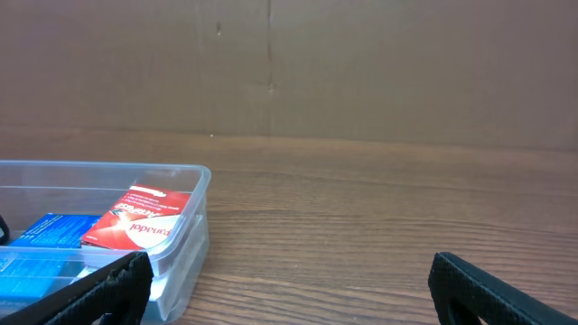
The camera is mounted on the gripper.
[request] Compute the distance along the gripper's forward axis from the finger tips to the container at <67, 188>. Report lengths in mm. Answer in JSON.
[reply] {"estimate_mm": 227}
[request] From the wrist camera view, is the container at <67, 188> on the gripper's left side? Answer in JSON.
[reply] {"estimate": true}
